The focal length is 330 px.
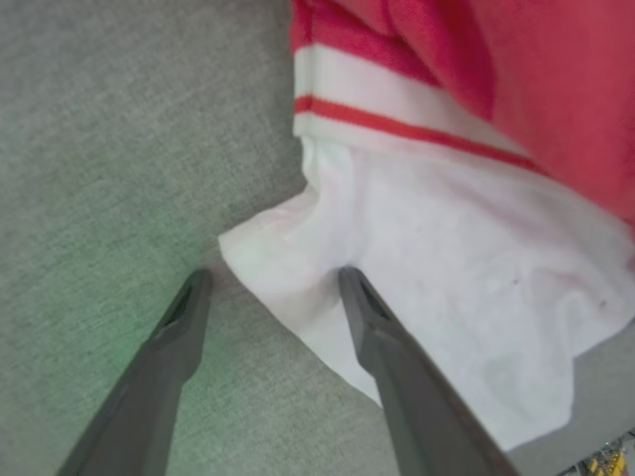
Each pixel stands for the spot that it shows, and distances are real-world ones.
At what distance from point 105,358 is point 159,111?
7.9cm

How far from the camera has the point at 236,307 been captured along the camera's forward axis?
0.102m

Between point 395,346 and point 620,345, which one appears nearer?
point 395,346

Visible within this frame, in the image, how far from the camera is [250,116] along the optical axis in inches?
3.58

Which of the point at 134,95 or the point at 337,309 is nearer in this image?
the point at 134,95

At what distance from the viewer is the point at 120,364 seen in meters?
0.098

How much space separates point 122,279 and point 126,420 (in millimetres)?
49

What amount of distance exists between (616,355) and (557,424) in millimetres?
41

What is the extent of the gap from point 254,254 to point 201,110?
0.044 meters

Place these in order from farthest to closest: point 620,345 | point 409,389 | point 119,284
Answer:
point 620,345, point 119,284, point 409,389

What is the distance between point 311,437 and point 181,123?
0.119 meters

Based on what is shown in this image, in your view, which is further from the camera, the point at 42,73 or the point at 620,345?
the point at 620,345

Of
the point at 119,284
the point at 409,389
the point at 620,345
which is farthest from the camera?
the point at 620,345

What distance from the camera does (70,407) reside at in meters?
0.097

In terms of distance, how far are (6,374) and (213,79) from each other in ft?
0.366

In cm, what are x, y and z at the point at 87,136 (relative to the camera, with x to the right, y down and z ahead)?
(-6.3, -2.8, 8.2)

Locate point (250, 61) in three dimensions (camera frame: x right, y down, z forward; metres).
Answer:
(-0.019, -0.049, 0.088)

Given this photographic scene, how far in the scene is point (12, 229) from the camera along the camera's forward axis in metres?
0.082

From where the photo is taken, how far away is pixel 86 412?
0.324 feet

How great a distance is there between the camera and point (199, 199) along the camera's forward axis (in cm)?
9.3

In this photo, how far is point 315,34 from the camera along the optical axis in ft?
0.257

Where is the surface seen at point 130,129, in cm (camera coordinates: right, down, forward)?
(-5.2, -3.0, 8.4)

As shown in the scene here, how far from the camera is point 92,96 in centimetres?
8.0
